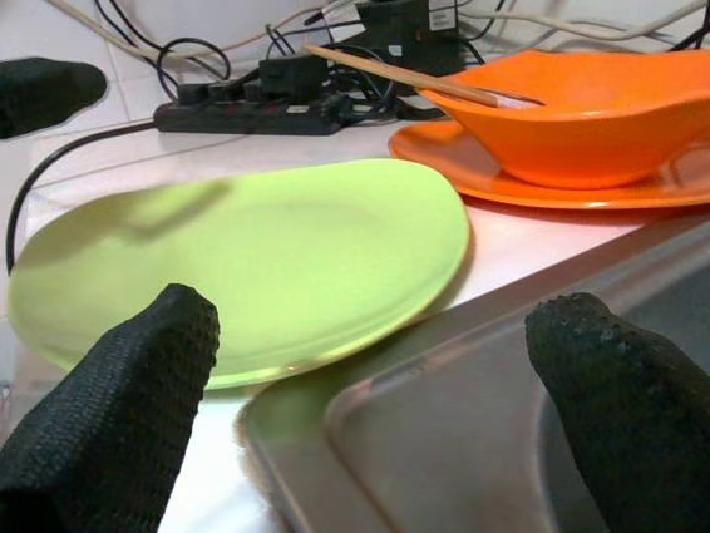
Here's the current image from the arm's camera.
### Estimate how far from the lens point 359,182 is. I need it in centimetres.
30.5cm.

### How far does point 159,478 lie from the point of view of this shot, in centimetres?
7.2cm.

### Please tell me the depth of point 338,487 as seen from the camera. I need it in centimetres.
13.4cm.

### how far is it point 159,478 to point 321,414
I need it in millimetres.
89mm.

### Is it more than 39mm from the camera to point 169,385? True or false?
True.

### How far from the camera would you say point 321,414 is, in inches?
6.2in.

